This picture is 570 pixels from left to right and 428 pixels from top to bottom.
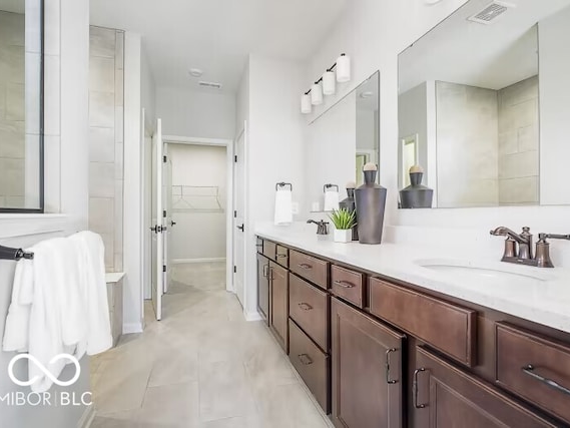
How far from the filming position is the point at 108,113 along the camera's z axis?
288 cm

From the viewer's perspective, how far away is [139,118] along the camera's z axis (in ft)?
9.71

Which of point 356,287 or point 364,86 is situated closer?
point 356,287

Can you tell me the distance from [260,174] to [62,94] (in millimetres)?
2007

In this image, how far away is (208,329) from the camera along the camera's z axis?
2908 millimetres

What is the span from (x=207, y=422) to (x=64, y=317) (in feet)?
3.36

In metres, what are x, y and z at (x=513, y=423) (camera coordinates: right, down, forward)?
(0.46, 0.42, 0.63)

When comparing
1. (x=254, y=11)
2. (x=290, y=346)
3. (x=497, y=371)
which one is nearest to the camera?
(x=497, y=371)

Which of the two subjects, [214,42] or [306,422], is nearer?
[306,422]

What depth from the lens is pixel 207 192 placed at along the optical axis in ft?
22.7

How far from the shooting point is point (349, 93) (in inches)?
97.2

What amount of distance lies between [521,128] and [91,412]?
2.35 metres

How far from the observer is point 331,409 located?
1.48 m

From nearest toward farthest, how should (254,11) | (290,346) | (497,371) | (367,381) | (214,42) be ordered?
(497,371) < (367,381) < (290,346) < (254,11) < (214,42)

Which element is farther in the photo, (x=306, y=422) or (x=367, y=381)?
(x=306, y=422)

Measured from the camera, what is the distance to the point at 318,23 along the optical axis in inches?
106

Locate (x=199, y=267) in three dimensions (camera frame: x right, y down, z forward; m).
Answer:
(-1.66, 1.04, 6.20)

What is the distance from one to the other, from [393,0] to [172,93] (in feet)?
9.91

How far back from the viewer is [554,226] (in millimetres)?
1078

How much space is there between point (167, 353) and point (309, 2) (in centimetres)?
288

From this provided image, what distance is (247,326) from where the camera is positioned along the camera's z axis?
2.98 meters

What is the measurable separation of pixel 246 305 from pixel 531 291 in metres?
2.79

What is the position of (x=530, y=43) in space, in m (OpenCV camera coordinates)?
(0.91, -0.63, 1.16)
